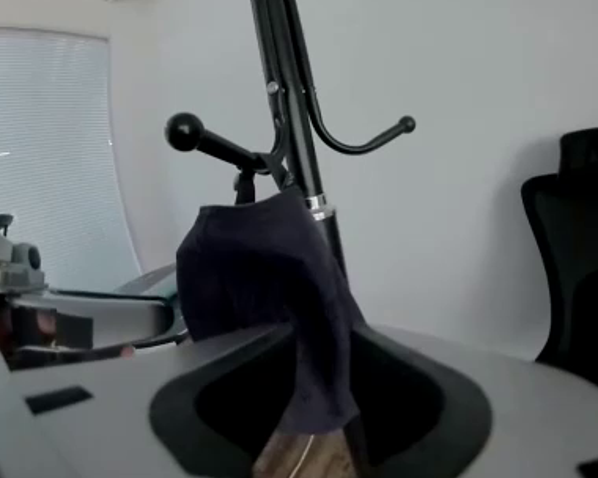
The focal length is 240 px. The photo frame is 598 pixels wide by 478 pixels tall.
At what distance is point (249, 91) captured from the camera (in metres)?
0.96

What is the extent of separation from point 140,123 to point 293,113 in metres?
1.81

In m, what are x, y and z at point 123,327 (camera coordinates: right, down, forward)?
(-0.105, 0.056, 0.125)

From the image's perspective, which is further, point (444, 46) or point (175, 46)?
point (175, 46)

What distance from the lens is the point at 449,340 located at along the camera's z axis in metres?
0.83

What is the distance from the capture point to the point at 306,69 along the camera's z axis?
0.20m

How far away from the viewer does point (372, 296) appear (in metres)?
0.95

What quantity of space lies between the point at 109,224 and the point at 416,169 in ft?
5.84

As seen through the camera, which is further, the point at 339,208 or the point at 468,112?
the point at 339,208

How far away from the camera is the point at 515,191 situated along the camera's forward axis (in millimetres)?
573

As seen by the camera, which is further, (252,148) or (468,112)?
(252,148)

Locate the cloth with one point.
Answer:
[269, 288]

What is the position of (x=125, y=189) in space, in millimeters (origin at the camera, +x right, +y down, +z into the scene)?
(-1194, -305, 1411)

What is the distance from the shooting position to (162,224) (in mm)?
1607

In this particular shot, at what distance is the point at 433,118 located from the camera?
63.7cm

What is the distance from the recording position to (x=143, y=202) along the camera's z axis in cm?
150.6

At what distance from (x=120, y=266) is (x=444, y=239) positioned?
1.84 metres

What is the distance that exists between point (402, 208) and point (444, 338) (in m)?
0.56
